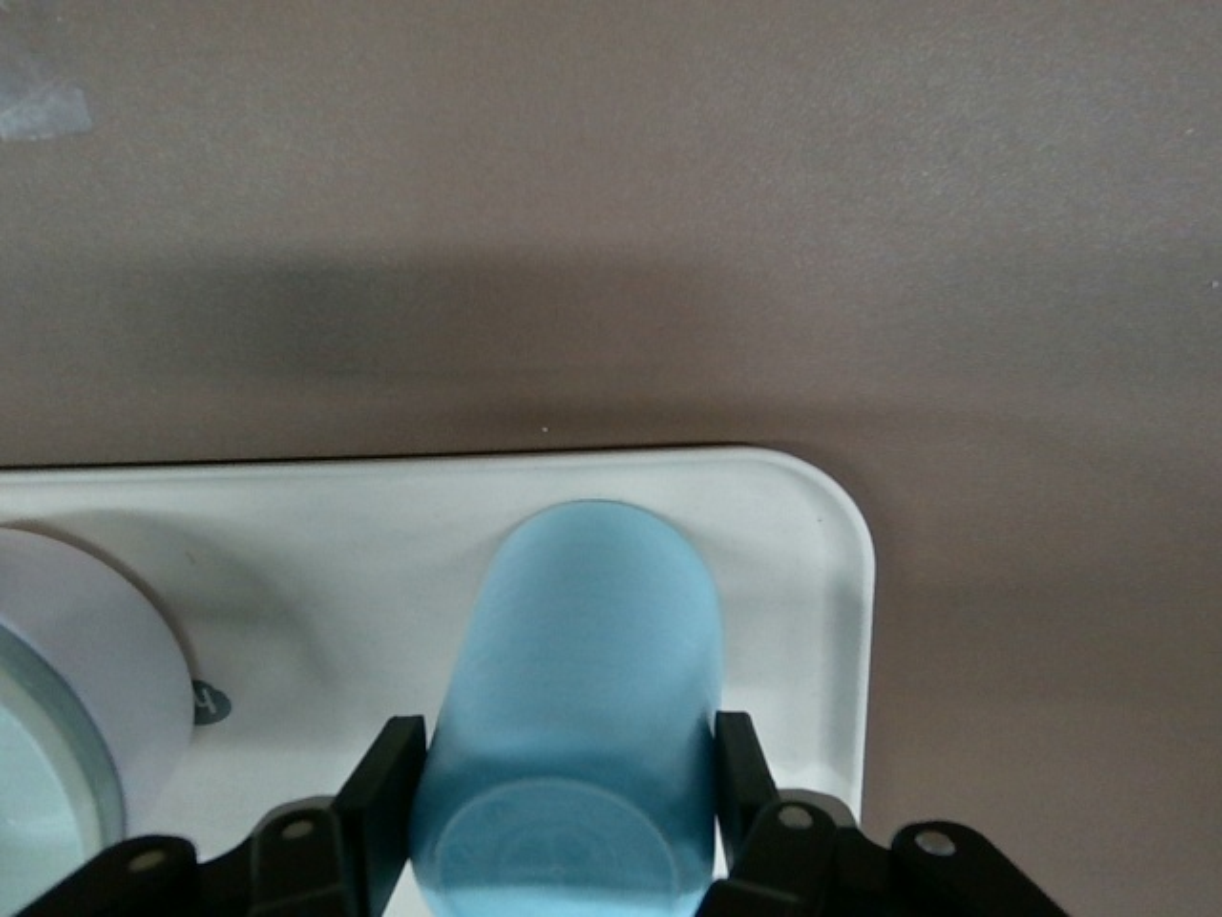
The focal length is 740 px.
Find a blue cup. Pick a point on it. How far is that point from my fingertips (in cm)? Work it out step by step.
Where the fingertips would meet: at (570, 746), depth ≈ 16.4 cm
Blue cup: at (566, 793), depth ≈ 12.1 cm
Forward = object depth − fingertip depth = 12.1 − 16.4 = -4.3 cm
Right of the fingertips ≈ 0.2 cm
Down from the fingertips ≈ -0.9 cm
Total distance = √(forward² + right² + down²) = √((-4.3)² + 0.2² + (-0.9)²) = 4.4 cm
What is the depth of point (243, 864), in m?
0.11
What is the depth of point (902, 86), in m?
0.17
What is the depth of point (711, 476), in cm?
19.5
